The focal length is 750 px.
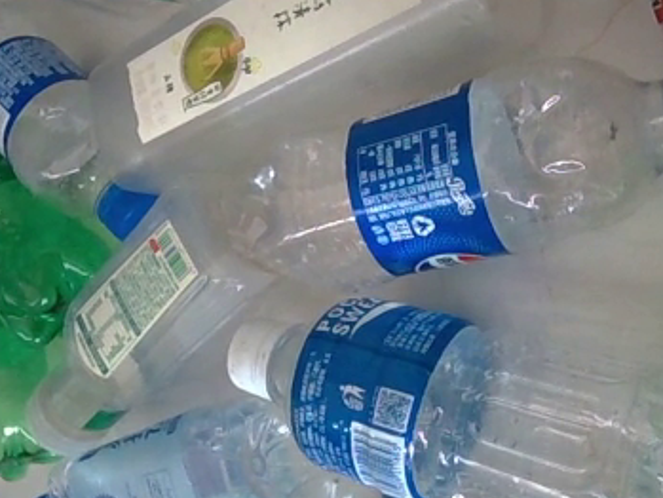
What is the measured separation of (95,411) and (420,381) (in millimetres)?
176

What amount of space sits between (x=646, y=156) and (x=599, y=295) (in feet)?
0.194

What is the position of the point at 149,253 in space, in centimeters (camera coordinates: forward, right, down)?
(28.5, -7.0, 0.2)

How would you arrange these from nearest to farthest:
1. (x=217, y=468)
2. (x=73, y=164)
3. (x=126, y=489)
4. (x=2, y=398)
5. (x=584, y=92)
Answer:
(x=584, y=92) < (x=217, y=468) < (x=126, y=489) < (x=73, y=164) < (x=2, y=398)

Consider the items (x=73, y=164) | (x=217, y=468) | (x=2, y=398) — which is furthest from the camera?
(x=2, y=398)

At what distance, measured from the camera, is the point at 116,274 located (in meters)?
0.297

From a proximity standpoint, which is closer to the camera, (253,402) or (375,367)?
(375,367)

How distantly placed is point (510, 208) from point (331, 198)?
57 millimetres

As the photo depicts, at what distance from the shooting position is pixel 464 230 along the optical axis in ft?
0.739

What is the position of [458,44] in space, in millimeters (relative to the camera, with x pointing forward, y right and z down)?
(238, 39, -63)

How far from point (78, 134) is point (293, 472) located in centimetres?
17.3

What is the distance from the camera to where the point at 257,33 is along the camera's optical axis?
0.841 feet

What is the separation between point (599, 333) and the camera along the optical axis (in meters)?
0.253

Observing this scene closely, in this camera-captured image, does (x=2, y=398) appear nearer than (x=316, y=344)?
No

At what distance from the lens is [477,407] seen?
0.721 ft

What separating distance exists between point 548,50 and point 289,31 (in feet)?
0.291

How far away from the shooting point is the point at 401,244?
0.235 m

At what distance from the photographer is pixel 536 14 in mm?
250

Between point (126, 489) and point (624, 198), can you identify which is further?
point (126, 489)

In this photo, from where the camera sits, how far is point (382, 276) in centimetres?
25.5

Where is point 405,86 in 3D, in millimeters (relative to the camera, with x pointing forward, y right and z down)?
(254, 25, -54)

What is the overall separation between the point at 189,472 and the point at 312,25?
16.9 centimetres

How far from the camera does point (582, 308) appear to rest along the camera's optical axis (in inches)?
10.06
